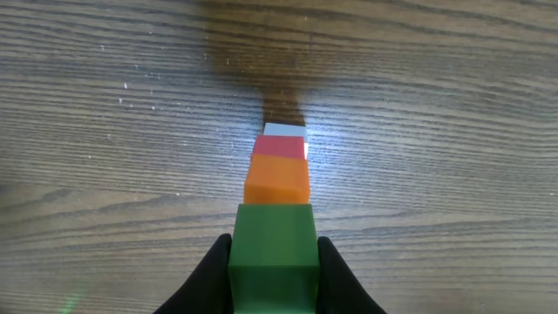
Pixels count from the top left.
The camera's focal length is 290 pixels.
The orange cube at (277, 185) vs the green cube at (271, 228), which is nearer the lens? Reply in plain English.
That's the green cube.
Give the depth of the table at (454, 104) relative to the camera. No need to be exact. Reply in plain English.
I'd estimate 7 inches.
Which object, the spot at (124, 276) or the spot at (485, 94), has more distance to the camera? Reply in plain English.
The spot at (124, 276).
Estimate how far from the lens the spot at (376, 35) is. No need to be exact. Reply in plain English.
About 6 inches.
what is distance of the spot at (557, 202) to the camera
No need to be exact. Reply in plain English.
Close to 8 inches.
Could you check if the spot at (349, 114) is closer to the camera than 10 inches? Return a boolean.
true
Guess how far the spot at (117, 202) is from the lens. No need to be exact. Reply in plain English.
Estimated at 8 inches.
